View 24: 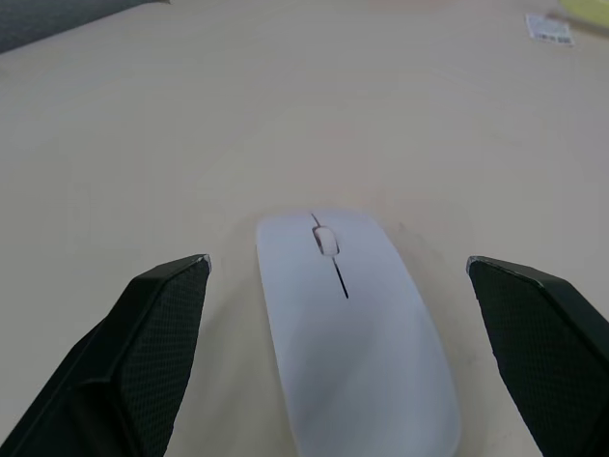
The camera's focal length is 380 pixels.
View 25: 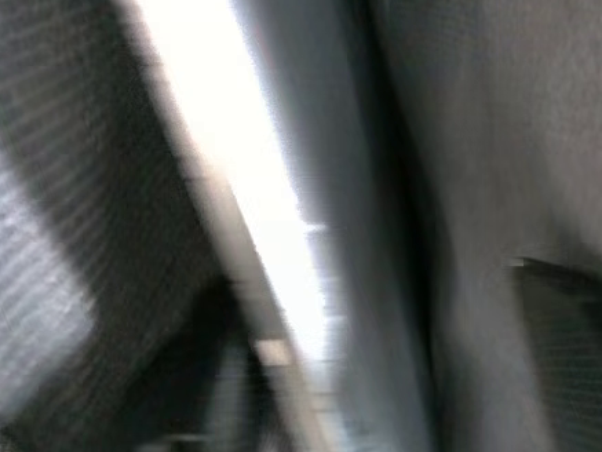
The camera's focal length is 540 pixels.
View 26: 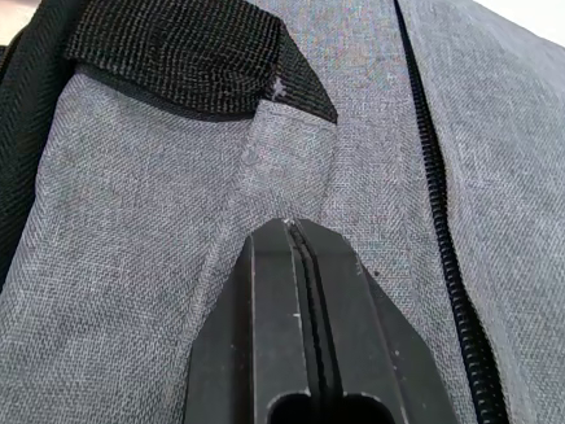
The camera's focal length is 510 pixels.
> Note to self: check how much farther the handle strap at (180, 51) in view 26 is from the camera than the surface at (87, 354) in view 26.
4.1 centimetres
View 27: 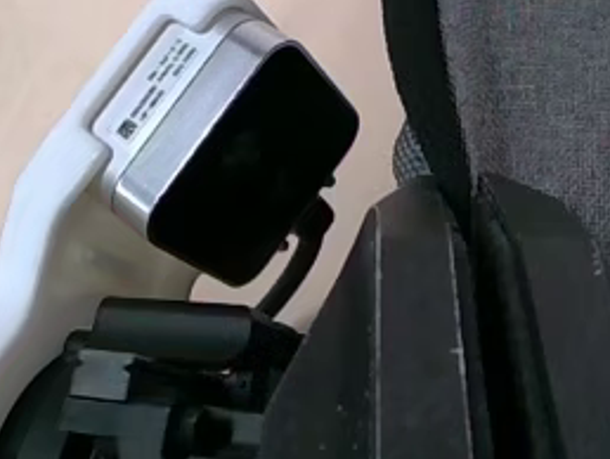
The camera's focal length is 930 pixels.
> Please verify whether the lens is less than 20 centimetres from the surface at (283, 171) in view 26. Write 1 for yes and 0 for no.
1
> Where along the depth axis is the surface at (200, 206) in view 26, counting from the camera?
10.5 centimetres
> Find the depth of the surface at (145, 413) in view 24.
6.3 centimetres
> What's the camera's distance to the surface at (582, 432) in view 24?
6.0 centimetres
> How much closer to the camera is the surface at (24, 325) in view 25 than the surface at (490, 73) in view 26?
8.6 centimetres
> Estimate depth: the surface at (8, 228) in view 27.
14.2 centimetres
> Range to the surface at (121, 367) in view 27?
13.6 centimetres
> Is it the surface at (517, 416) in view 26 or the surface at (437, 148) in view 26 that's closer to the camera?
the surface at (517, 416) in view 26
